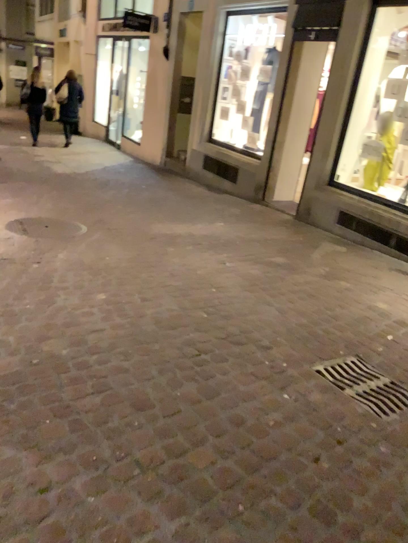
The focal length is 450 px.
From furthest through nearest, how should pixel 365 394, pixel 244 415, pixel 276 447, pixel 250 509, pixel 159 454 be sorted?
pixel 365 394, pixel 244 415, pixel 276 447, pixel 159 454, pixel 250 509

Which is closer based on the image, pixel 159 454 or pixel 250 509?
pixel 250 509

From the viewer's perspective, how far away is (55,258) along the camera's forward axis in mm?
3447

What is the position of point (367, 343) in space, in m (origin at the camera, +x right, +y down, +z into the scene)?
(1.01, 0.48, 2.80)

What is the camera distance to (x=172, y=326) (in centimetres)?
267

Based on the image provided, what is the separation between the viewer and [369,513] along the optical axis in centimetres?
158

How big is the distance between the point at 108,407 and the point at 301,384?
98 centimetres

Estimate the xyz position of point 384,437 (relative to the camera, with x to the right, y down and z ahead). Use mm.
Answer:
(791, 749, 1976)

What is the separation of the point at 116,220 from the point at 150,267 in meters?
1.32

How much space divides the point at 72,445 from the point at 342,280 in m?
2.71

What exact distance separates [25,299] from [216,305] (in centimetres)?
120

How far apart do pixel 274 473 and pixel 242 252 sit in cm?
266

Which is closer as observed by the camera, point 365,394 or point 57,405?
point 57,405

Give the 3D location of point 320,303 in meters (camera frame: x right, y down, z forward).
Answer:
(0.85, 0.27, 3.28)

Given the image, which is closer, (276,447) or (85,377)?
(276,447)

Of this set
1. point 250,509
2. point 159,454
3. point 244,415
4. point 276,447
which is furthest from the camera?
point 244,415

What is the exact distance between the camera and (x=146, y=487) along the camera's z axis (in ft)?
5.10

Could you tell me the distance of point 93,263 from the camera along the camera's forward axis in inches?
136

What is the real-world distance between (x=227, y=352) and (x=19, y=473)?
1.24m

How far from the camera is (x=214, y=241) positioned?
442cm

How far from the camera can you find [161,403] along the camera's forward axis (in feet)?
6.56

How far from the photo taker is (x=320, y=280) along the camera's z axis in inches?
147

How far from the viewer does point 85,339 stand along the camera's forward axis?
2.39m
